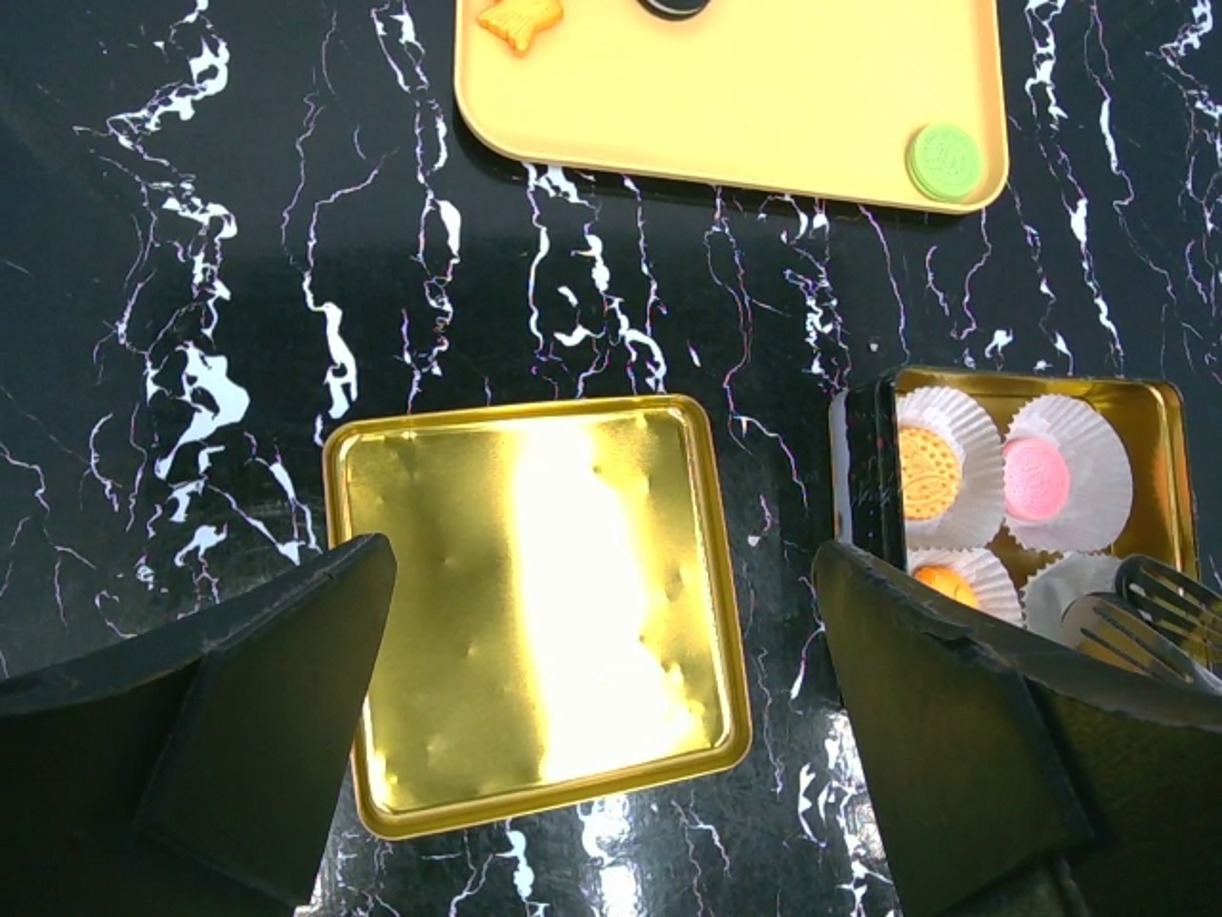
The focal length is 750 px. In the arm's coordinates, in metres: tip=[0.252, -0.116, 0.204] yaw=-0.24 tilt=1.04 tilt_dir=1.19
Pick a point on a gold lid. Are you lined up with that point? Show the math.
Gold lid: pixel (526, 602)
Where the gripper would land if lowered vertically: (505, 572)
Offset right in the picture ≈ 0.009 m
Offset up in the picture ≈ -0.013 m
Picture right, in the arm's axes = (cos(yaw), sin(yaw)) = (cos(-0.24), sin(-0.24)) = (0.971, -0.238)
Picture up, in the arm's axes = (-sin(yaw), cos(yaw)) = (0.238, 0.971)
Move = offset right × picture right + offset up × picture up = 0.009 × (0.971, -0.238) + (-0.013) × (0.238, 0.971) = (0.006, -0.015) m
Target = tip + move = (0.252, -0.116) + (0.006, -0.015) = (0.258, -0.131) m
Length of the move = √(0.006² + (-0.015)²) = 0.016 m
Lined up (within 0.02 m)? 0.016 < 0.02, so yes
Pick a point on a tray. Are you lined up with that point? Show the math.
Tray: pixel (764, 96)
Where the gripper would land if lowered vertically: (505, 572)
Offset right in the picture ≈ 0.128 m
Offset up in the picture ≈ 0.255 m
Picture right, in the arm's axes = (cos(yaw), sin(yaw)) = (cos(-0.24), sin(-0.24)) = (0.971, -0.238)
Picture up, in the arm's axes = (-sin(yaw), cos(yaw)) = (0.238, 0.971)
Move = offset right × picture right + offset up × picture up = 0.128 × (0.971, -0.238) + 0.255 × (0.238, 0.971) = (0.185, 0.217) m
Target = tip + move = (0.252, -0.116) + (0.185, 0.217) = (0.437, 0.101) m
Length of the move = √(0.185² + 0.217²) = 0.285 m
Lined up (within 0.02 m)? 0.285 ≥ 0.02, so no
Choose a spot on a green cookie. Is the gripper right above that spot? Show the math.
Green cookie: pixel (942, 161)
Where the gripper would land if lowered vertically: (505, 572)
Offset right in the picture ≈ 0.231 m
Offset up in the picture ≈ 0.230 m
Picture right, in the arm's axes = (cos(yaw), sin(yaw)) = (cos(-0.24), sin(-0.24)) = (0.971, -0.238)
Picture up, in the arm's axes = (-sin(yaw), cos(yaw)) = (0.238, 0.971)
Move = offset right × picture right + offset up × picture up = 0.231 × (0.971, -0.238) + 0.230 × (0.238, 0.971) = (0.279, 0.168) m
Target = tip + move = (0.252, -0.116) + (0.279, 0.168) = (0.531, 0.052) m
Length of the move = √(0.279² + 0.168²) = 0.326 m
Lined up (within 0.02 m)? 0.326 ≥ 0.02, so no
